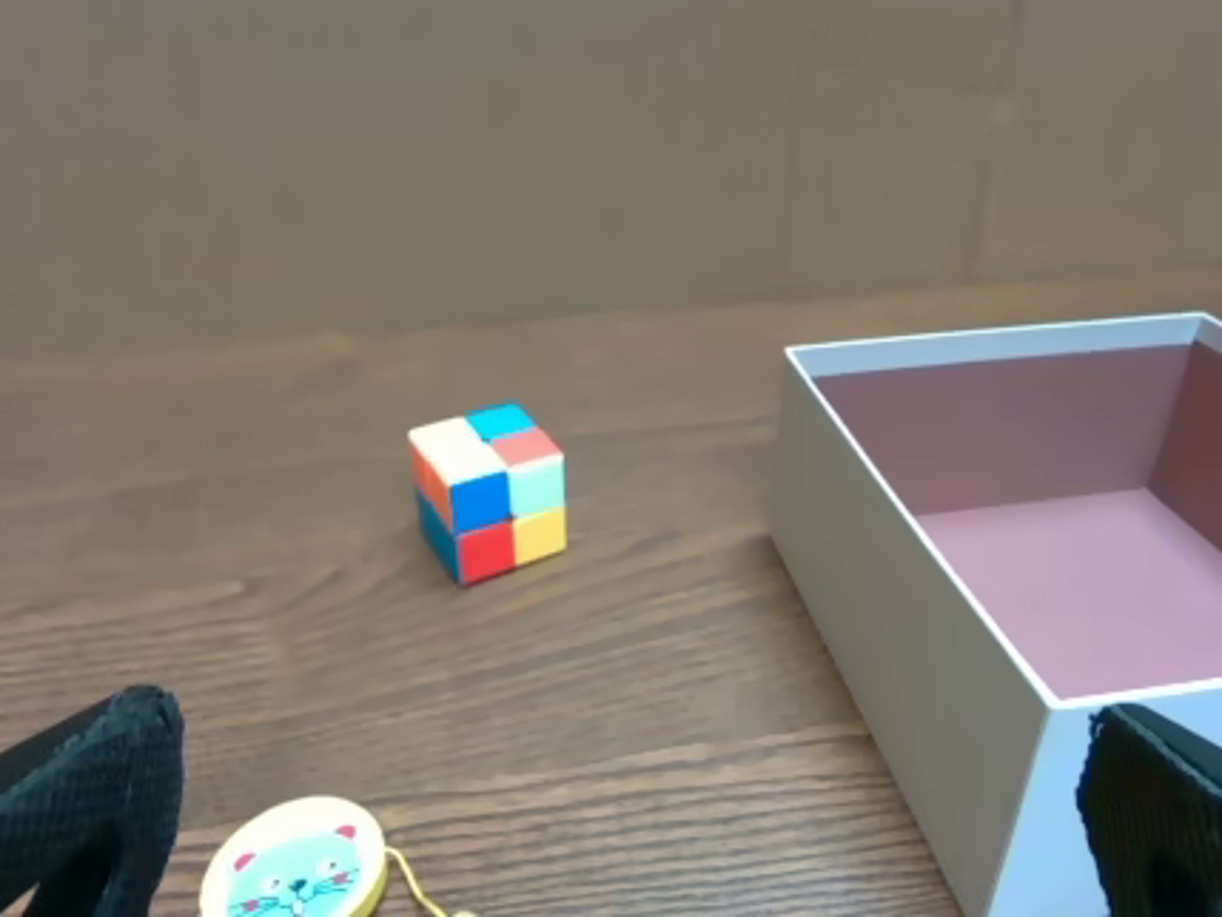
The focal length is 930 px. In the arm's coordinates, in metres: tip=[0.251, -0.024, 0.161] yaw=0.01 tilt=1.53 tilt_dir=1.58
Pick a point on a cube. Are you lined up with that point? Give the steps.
Cube: at (485, 457)
Where the gripper would land, going straight down: below the image
Gap right in the image: about -0.059 m
Gap up in the image: about 0.249 m
Image right, in the arm's axes = (cos(yaw), sin(yaw)) = (cos(0.01), sin(0.01)) = (1.000, 0.010)
Image up, in the arm's axes = (-sin(yaw), cos(yaw)) = (-0.010, 1.000)
Move = gap right * image right + gap up * image up = -0.059 * (1.000, 0.010) + 0.249 * (-0.010, 1.000) = (-0.061, 0.248) m
Goal = tip + move = (0.251, -0.024) + (-0.061, 0.248) = (0.190, 0.224) m
Length of the move = sqrt((-0.061)^2 + 0.248^2) = 0.255 m
Lined up (within 0.02 m)? 0.255 >= 0.02, so no
